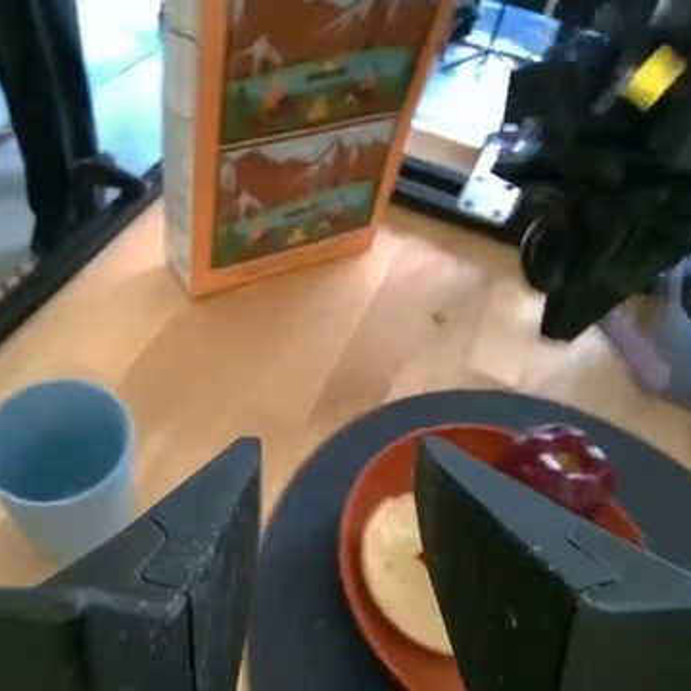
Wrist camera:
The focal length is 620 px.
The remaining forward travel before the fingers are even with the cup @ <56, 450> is 0.232 meters.
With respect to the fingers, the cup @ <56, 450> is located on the left.
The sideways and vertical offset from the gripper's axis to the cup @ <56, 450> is 0.144 meters left and 0.127 meters down.
